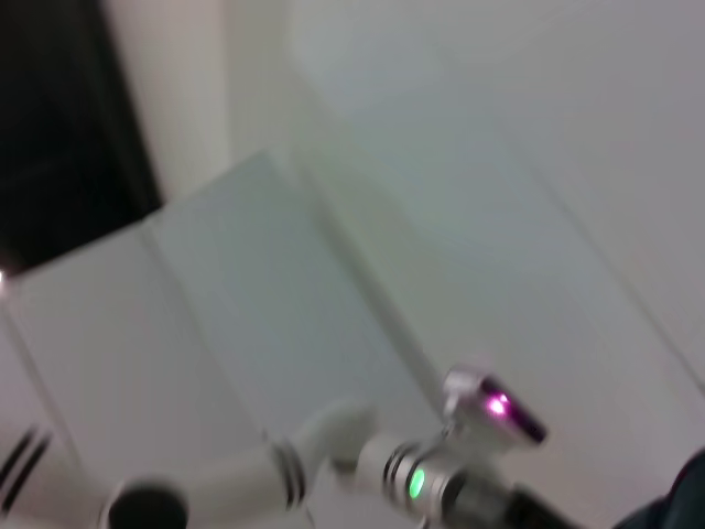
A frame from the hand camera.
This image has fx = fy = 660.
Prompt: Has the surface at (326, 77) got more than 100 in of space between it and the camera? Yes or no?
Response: No.

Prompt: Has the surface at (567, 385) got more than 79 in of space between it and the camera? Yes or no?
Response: No.

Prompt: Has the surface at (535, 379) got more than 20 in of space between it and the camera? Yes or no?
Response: Yes.

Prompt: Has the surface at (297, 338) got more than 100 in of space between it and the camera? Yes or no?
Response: No.

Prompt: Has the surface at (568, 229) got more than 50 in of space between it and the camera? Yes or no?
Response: No.

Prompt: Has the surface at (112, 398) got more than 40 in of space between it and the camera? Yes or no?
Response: Yes.

